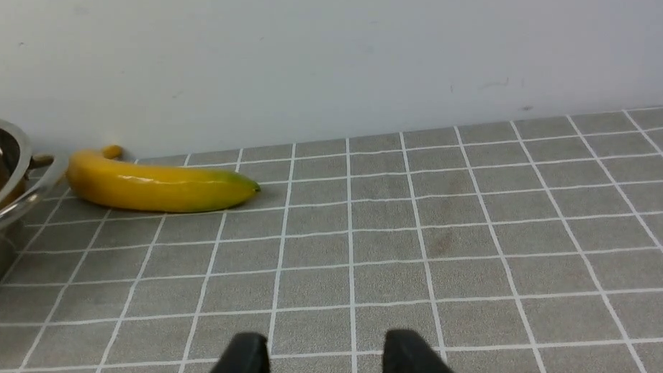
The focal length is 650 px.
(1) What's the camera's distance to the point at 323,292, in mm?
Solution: The depth of the point at 323,292 is 369 mm.
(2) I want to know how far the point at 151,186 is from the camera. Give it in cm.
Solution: The point at 151,186 is at a depth of 45.3 cm.
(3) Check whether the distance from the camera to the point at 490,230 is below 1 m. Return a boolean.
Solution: True
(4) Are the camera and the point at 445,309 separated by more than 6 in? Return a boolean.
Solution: True
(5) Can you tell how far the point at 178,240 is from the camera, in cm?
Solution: The camera sees the point at 178,240 at a depth of 43.0 cm.
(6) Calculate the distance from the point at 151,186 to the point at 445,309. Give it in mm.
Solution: Straight-line distance, the point at 151,186 to the point at 445,309: 224 mm.
